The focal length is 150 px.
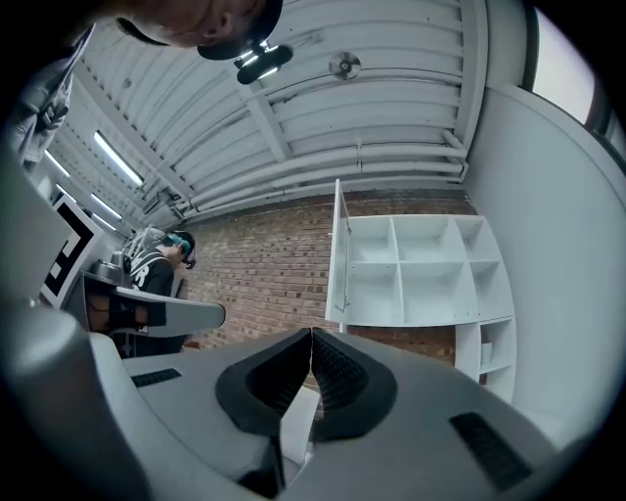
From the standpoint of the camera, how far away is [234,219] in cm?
186.8

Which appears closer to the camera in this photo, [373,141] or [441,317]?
[441,317]

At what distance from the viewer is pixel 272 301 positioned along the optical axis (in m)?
1.165

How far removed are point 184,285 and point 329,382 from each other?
7.686 ft

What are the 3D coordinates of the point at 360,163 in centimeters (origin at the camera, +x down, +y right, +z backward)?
(-82.4, 43.0, -118.2)

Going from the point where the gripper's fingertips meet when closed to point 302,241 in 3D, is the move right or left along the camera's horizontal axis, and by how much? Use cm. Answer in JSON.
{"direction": "left", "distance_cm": 8.7}

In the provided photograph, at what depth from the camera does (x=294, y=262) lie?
1275mm

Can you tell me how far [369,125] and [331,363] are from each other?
1.783 metres

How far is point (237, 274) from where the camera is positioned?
4.609ft

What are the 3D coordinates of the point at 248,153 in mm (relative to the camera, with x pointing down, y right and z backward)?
(-1246, -782, -1519)

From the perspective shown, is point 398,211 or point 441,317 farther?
point 398,211

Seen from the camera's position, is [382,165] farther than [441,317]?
Yes

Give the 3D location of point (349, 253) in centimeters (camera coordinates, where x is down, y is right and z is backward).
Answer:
(-0.6, 22.3, -88.1)

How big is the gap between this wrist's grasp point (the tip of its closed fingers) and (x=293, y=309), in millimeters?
1057

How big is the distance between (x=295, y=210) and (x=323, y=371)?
1604 millimetres

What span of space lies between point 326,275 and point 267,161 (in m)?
1.559

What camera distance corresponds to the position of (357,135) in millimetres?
1244

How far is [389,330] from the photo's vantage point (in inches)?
33.19

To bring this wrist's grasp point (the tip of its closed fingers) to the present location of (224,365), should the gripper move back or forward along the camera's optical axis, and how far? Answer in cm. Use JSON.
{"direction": "back", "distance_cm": 5.1}

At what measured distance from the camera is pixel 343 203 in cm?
75.6

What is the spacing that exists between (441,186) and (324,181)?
1278 mm

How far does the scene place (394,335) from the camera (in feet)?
2.689

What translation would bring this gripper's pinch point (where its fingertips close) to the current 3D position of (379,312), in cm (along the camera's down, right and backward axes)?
(30.7, 41.9, -73.7)

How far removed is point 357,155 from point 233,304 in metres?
1.737

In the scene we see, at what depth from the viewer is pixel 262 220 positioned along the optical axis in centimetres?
166.8

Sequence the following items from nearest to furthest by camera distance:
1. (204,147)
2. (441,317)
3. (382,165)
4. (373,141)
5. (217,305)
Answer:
(217,305)
(441,317)
(382,165)
(373,141)
(204,147)

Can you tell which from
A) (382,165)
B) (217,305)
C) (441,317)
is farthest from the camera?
(382,165)
